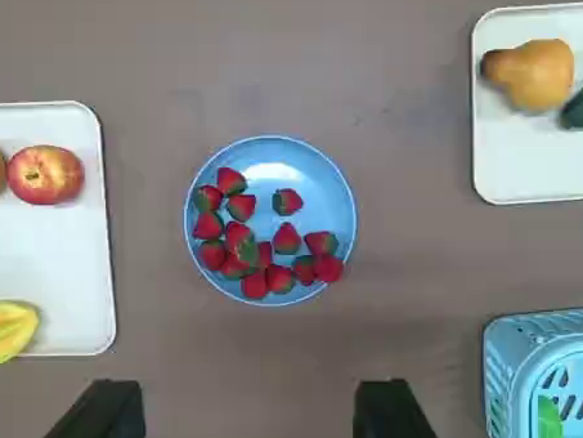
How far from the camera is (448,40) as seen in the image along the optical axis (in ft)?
1.89

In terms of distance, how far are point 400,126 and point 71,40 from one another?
15.48 inches

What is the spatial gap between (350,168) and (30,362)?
0.47 metres

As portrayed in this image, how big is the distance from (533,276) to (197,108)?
45.1cm

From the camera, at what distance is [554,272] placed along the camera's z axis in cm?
60.7

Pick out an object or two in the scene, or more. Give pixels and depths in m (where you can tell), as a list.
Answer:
- white tray (17, 294): 0.605 m
- light blue basket (511, 370)
- blue plate (330, 186): 0.582 m

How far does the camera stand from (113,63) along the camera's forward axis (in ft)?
1.89

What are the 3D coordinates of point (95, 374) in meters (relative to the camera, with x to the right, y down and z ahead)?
(-0.248, 0.197, 0.619)

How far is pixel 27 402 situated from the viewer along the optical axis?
0.62 metres

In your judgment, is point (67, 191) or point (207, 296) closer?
point (67, 191)

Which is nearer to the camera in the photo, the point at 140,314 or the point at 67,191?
the point at 67,191

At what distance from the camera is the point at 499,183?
591 mm

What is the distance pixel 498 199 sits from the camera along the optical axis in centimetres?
59.2

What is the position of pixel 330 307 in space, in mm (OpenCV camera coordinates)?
(47, 109, 611)

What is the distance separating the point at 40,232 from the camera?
596mm

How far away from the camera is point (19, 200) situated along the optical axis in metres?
0.59

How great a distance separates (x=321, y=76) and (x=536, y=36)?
0.25 meters
